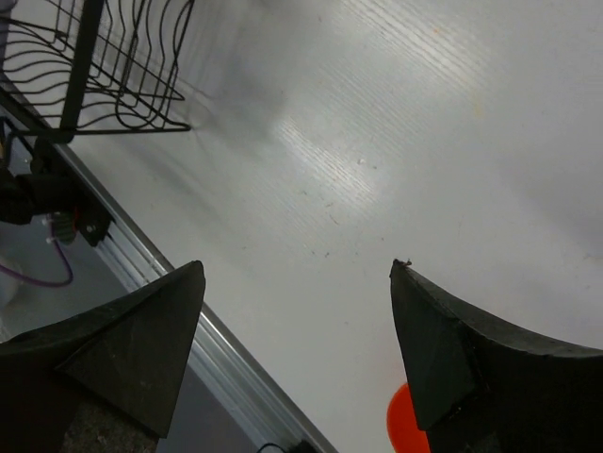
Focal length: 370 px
Would the test x > width / 2 evaluate to true for the orange bowl at (407, 438)? Return JSON. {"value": "yes"}
To centre the rack at (89, 68) in a zoomed-in view, which direction should the view window pan, right or left? Return JSON. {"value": "left"}
Which side of centre would the rack at (89, 68) appear on in a copy of this photo wrongly mirrored left-to-right once, left or right? Return JSON. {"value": "right"}
